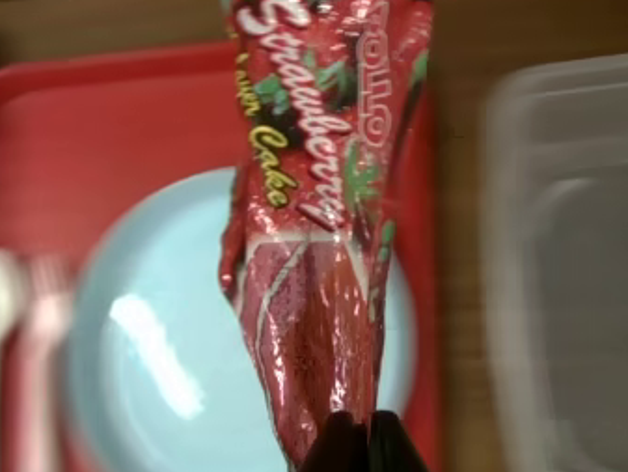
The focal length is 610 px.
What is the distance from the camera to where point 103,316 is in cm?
34.4

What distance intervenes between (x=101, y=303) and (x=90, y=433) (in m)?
0.068

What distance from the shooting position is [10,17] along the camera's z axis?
423 millimetres

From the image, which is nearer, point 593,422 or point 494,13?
point 593,422

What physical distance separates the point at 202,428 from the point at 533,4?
0.295 metres

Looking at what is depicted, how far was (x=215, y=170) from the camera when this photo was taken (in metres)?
0.339

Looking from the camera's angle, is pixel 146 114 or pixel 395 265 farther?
pixel 146 114

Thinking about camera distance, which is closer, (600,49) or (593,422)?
(593,422)

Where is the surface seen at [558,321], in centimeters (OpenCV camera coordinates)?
(12.1, 4.2, 29.2)

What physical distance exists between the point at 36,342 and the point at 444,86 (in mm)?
272

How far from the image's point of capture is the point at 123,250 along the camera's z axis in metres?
0.347

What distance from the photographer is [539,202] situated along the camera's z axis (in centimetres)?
30.2

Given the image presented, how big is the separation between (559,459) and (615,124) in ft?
0.518

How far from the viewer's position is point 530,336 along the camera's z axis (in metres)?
0.295

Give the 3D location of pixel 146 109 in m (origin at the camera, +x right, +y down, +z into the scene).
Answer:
(-0.101, -0.078, 0.375)

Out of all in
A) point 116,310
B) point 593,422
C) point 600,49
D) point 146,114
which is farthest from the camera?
point 146,114

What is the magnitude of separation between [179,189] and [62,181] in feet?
0.285

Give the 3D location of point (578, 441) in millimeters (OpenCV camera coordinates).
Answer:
(125, 97, 279)

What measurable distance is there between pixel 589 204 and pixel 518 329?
73 millimetres

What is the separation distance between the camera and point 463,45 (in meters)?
0.334

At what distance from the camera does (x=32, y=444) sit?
0.345 metres

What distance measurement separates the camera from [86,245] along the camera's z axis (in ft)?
1.199

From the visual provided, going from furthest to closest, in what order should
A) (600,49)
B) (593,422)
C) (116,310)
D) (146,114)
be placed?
(146,114)
(116,310)
(600,49)
(593,422)
